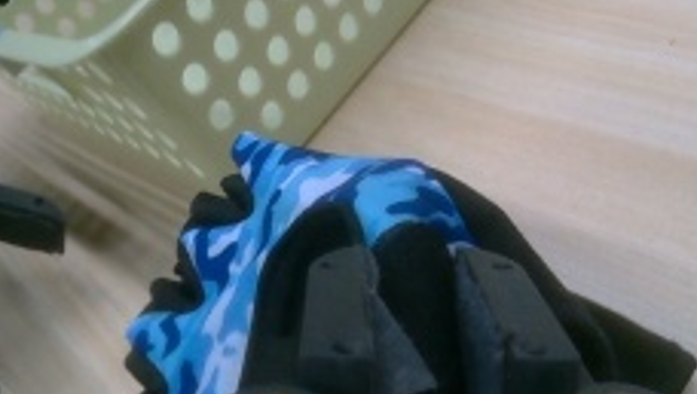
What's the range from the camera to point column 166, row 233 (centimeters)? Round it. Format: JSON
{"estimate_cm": 26}
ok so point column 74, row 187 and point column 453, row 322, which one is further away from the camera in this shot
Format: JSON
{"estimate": "point column 74, row 187"}
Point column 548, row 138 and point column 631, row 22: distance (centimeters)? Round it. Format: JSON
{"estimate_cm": 5}
